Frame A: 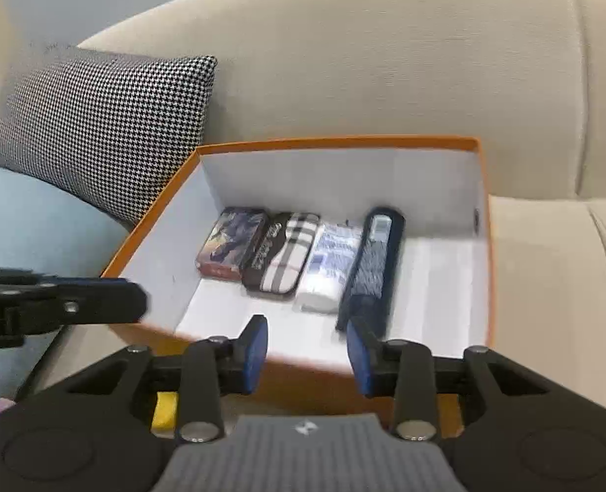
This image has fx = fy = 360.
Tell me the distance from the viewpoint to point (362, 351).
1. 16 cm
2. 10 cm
2. 10 cm

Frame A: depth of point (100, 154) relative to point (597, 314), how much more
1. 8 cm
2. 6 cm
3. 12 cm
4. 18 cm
4. 18 cm

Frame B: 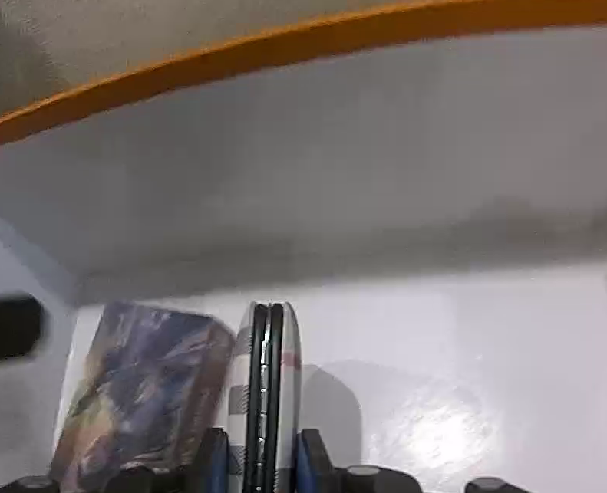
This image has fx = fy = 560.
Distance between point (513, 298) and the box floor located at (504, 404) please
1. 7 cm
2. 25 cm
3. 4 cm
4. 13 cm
3. 4 cm

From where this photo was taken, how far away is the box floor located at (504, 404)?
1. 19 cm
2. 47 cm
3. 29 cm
1. 19 cm

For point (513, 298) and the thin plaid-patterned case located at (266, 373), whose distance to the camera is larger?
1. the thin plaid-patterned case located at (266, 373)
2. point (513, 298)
2. point (513, 298)

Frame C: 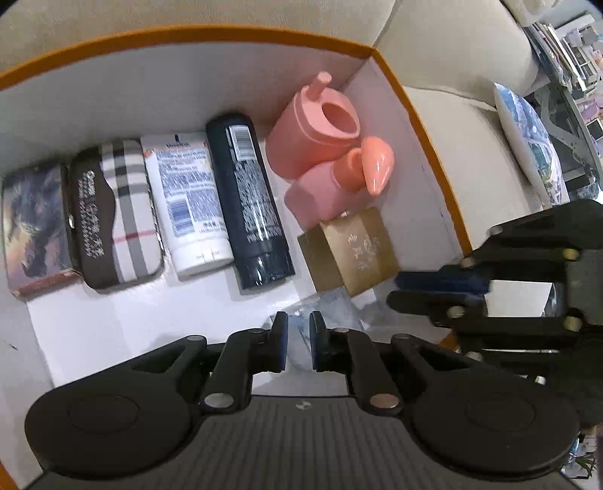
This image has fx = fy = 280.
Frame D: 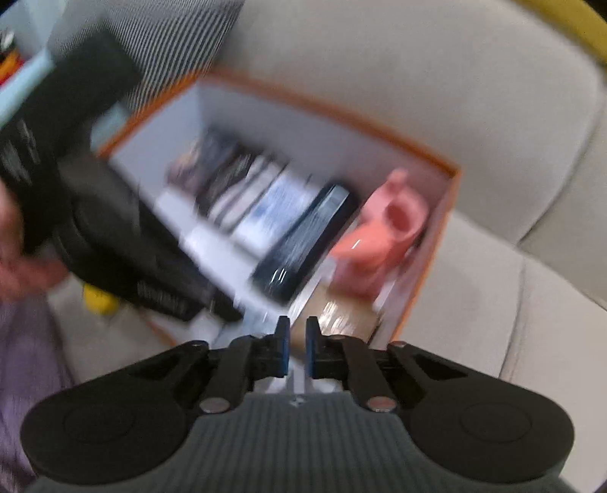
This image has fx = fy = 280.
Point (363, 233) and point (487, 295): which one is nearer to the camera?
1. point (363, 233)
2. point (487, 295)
1. point (363, 233)

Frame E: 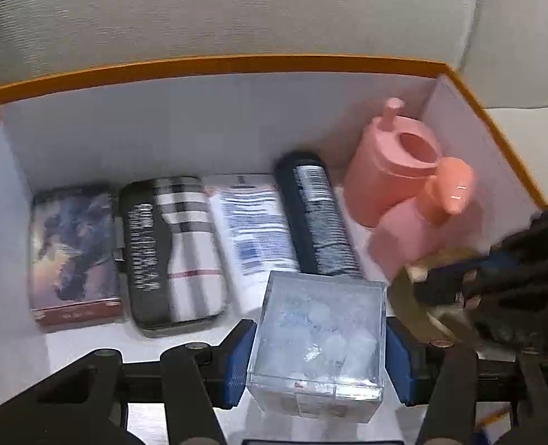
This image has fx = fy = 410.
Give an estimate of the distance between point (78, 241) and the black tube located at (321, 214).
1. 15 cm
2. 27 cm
1. 15 cm

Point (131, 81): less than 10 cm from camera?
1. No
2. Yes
1. No

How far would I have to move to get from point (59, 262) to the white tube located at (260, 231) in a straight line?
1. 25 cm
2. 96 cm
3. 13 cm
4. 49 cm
3. 13 cm

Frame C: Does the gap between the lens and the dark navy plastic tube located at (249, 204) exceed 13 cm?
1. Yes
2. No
1. Yes

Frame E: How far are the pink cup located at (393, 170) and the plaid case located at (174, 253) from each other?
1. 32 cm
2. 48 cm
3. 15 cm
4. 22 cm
3. 15 cm

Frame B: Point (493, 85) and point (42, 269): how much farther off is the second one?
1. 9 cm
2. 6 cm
1. 9 cm

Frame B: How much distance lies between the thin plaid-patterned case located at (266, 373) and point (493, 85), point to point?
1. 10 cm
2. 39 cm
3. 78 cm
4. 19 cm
1. 10 cm

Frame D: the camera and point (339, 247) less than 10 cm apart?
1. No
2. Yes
1. No

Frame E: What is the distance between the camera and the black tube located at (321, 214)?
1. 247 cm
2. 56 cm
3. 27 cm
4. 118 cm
3. 27 cm

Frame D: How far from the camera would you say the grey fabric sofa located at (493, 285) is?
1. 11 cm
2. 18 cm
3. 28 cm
3. 28 cm

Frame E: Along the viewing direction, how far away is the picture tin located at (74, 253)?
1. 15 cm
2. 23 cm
2. 23 cm

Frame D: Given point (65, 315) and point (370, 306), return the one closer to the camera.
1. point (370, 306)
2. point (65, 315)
1. point (370, 306)

